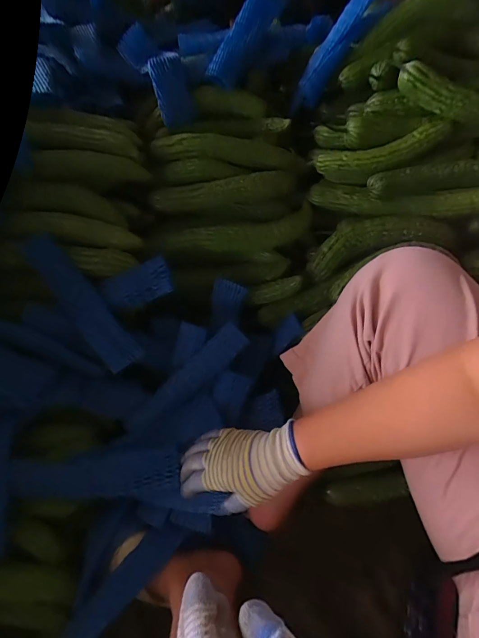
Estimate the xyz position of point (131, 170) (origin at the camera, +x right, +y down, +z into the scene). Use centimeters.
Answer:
(-17.7, -24.2, 57.0)

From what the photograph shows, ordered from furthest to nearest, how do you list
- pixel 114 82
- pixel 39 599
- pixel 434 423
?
pixel 114 82 → pixel 39 599 → pixel 434 423

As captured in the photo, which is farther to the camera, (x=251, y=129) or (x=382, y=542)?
(x=251, y=129)

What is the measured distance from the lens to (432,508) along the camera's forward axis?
1.313 feet

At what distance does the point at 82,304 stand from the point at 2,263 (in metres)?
0.148

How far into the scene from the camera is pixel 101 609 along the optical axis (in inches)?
17.90

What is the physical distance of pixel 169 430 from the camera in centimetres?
54.4

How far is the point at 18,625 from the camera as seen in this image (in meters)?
0.467

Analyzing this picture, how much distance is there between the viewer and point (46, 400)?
514 mm

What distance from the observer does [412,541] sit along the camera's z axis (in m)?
0.550

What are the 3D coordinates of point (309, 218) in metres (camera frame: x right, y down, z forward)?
(0.128, -0.185, 0.641)

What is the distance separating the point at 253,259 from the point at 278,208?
0.338 feet

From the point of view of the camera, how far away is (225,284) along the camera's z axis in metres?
0.604

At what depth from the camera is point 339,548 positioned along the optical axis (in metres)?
0.546

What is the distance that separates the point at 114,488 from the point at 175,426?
0.120 m

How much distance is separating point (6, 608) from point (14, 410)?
0.257 meters

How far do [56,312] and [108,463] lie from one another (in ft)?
0.782

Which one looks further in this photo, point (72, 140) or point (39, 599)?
point (72, 140)

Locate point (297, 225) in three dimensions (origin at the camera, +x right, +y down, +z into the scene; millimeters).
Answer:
(105, -171, 638)

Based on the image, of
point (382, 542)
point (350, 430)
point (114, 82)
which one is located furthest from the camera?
point (114, 82)

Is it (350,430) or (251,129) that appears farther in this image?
(251,129)

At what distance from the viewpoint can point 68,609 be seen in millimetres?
489

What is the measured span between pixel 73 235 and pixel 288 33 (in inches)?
20.61
